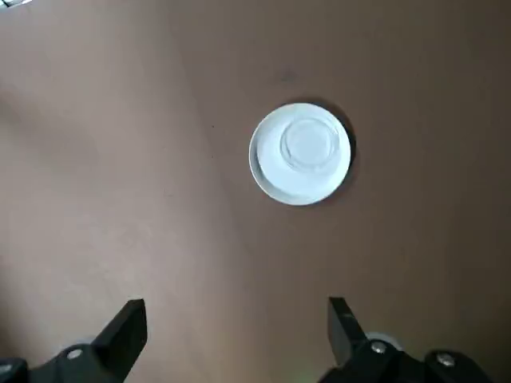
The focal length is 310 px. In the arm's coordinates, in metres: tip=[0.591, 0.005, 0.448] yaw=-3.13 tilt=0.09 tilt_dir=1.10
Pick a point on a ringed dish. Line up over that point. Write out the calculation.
Ringed dish: pixel (300, 153)
Spot straight below the gripper: (262, 176)
Offset right in the picture: about 0.070 m
Offset up in the picture: about 0.042 m
Picture right, in the arm's axes = (cos(yaw), sin(yaw)) = (cos(-3.13), sin(-3.13)) = (-1.000, -0.012)
Picture up, in the arm's axes = (-sin(yaw), cos(yaw)) = (0.012, -1.000)
Move = offset right * picture right + offset up * picture up = 0.070 * (-1.000, -0.012) + 0.042 * (0.012, -1.000) = (-0.069, -0.043) m
New position = tip + move = (0.591, 0.005) + (-0.069, -0.043) = (0.522, -0.038) m
Distance to move = sqrt((-0.069)^2 + (-0.043)^2) = 0.081 m
Lined up already (within 0.02 m)? 0.081 >= 0.02, so no
